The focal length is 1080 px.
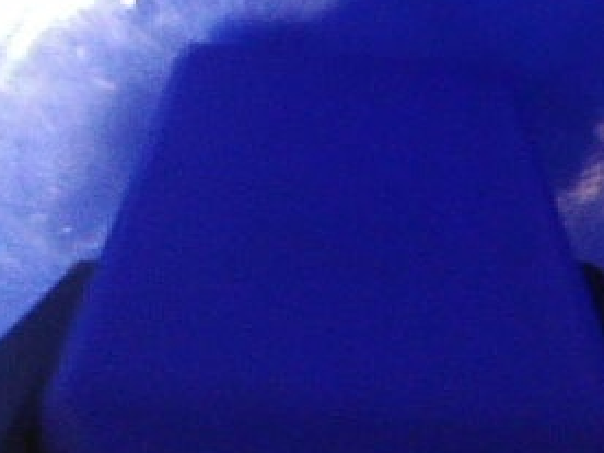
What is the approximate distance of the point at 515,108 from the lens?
5.04 inches

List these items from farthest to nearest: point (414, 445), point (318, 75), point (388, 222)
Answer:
point (318, 75)
point (388, 222)
point (414, 445)

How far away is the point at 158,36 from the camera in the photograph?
0.463 ft

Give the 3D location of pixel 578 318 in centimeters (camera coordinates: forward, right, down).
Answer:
(9.7, 2.4, 0.8)

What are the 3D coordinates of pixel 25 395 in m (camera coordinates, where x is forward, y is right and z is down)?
(0.091, -0.022, 0.013)

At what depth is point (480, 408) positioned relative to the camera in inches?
3.41

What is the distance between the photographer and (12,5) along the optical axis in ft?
0.460

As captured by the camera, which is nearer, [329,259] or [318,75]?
[329,259]

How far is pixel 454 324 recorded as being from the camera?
9.5 cm

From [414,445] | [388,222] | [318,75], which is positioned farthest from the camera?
[318,75]

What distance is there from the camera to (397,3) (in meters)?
0.138

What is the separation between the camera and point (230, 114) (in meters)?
0.123

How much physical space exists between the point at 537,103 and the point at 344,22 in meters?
0.028

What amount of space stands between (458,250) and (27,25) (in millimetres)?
69

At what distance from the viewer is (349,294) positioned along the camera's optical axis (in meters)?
0.097

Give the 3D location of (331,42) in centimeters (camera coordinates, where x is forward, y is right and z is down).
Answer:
(14.0, 0.4, -2.4)

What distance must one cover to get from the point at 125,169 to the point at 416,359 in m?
0.069

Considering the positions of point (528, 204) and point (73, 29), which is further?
point (73, 29)

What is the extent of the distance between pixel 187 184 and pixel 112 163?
0.041 m

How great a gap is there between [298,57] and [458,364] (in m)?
0.058

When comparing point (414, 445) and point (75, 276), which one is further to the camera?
point (75, 276)

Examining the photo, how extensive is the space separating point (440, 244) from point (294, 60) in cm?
4.1

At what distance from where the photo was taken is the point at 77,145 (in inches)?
5.82
